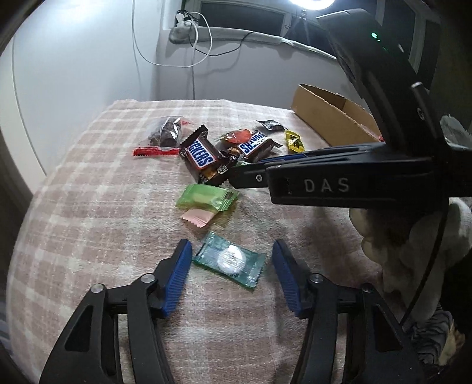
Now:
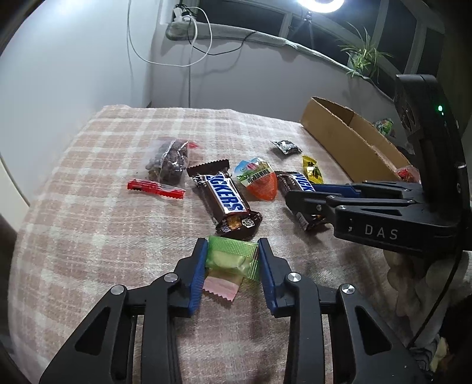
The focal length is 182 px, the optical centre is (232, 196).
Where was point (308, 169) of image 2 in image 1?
[290, 141]
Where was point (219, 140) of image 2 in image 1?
[210, 121]
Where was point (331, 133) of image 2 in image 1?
[316, 113]
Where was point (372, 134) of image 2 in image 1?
[362, 115]
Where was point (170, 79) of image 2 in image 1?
[175, 80]
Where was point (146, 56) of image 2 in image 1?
[152, 59]
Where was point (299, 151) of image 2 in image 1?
[284, 128]
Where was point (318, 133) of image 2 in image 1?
[306, 115]
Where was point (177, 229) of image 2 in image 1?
[164, 179]
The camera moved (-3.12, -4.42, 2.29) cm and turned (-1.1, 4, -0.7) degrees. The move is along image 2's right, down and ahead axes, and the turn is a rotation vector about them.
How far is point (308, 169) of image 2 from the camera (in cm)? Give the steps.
Same point in image 1: (290, 141)
Lens distortion: too large to triangulate
Depth ≈ 20.4 cm
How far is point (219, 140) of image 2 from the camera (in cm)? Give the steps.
Same point in image 1: (210, 121)
Lens distortion: too large to triangulate
Depth ≈ 21.9 cm
